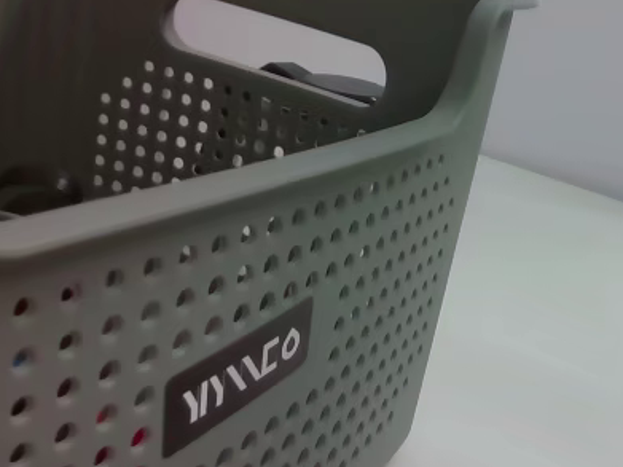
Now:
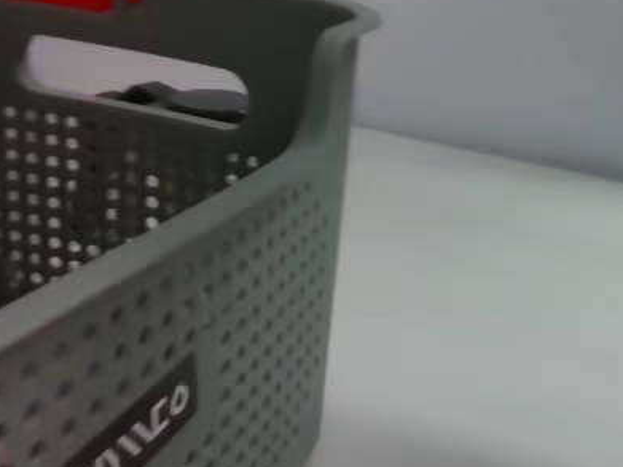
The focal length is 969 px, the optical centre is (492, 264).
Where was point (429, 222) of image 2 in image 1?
[535, 247]
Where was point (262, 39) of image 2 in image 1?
[409, 16]
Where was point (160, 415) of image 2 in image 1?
[270, 355]
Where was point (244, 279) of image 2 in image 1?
[369, 236]
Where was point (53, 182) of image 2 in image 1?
[181, 142]
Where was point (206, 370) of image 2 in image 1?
[320, 321]
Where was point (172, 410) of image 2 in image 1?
[283, 353]
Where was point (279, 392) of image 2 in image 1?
[382, 370]
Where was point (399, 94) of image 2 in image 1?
[516, 124]
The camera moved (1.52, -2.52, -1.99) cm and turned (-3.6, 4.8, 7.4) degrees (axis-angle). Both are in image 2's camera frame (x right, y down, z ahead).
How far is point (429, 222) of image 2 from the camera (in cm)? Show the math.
Match in image 1: (535, 247)
Lens distortion: small
Without the rotation = (535, 247) rotated by (3.6, -4.8, -7.4) degrees = (447, 186)
Parallax in y = 186 - 222 = -36 px
Pixels from centre = 186 - 264 = -78 px
Depth = (focal length * move down - pixels from centre * move ahead) / parallax = (969 * (-2.52) - (-78) * (-1.99)) / (-36) = (-2441.88 - 155.22) / (-36) = -2597.1 / (-36) = 72.1 cm
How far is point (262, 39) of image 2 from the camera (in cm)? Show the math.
Match in image 1: (409, 16)
Lens distortion: small
Without the rotation = (409, 16) rotated by (3.6, -4.8, -7.4) degrees = (288, -35)
Parallax in y = -35 - 39 = -74 px
Pixels from centre = -35 - 264 = -299 px
Depth = (focal length * move down - pixels from centre * move ahead) / parallax = (969 * (-2.52) - (-299) * (-1.99)) / (-74) = (-2441.88 - 595.01) / (-74) = -3036.89 / (-74) = 41.0 cm
